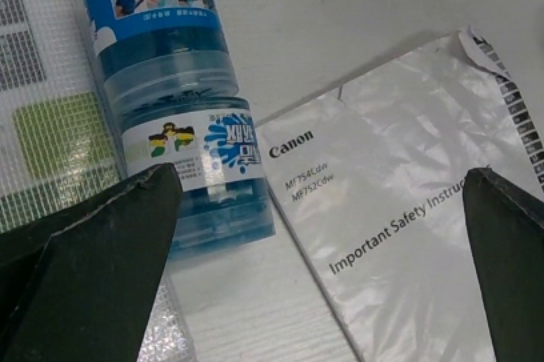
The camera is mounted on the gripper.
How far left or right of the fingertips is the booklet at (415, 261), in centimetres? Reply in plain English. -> With respect to the gripper tips, the lateral displacement of the booklet at (415, 261) is 5.4 cm to the right.
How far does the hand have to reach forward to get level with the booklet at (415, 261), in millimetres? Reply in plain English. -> The gripper's remaining advance to be level with the booklet at (415, 261) is 59 mm.
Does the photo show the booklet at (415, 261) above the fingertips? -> No.
